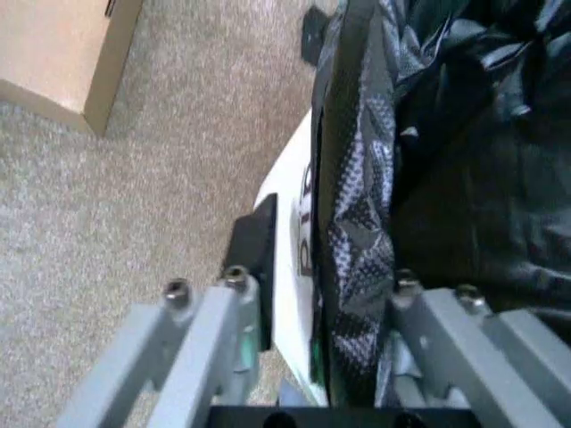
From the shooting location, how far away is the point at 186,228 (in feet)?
0.996

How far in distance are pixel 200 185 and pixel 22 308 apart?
17.4cm

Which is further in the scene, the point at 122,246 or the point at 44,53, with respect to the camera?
the point at 122,246

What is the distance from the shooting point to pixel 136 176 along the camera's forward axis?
290 millimetres

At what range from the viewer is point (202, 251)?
0.307 m

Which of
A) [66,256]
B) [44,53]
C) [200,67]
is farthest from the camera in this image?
[200,67]

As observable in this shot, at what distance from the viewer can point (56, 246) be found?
26.2cm

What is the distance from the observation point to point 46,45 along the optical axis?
22.5cm

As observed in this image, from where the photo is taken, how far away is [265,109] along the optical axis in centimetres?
34.4

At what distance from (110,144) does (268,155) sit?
0.164 metres

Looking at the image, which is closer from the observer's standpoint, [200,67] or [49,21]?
[49,21]

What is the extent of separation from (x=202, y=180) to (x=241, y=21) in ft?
0.495

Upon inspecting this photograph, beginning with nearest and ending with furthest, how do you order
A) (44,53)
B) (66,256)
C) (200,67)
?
(44,53) < (66,256) < (200,67)

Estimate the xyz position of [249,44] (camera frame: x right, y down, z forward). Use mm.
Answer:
(-41, -153, 342)

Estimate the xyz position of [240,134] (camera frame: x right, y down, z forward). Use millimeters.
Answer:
(-50, -70, 331)

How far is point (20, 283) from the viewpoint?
25.1cm

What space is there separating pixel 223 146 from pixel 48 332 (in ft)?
0.687

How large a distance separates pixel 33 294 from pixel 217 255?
0.536 feet

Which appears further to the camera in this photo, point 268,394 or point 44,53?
point 268,394

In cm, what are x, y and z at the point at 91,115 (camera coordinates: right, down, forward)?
(-16.7, -6.5, 24.7)

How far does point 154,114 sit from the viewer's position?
11.80 inches

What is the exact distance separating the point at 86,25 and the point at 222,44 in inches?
5.37

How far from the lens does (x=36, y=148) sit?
261mm
